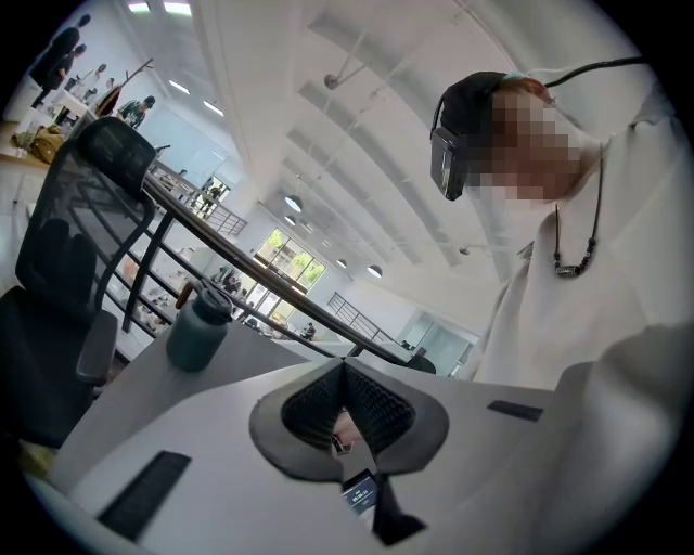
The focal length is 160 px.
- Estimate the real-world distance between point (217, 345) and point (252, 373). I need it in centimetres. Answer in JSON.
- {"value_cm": 20.8}
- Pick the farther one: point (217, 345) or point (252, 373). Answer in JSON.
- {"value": "point (252, 373)"}
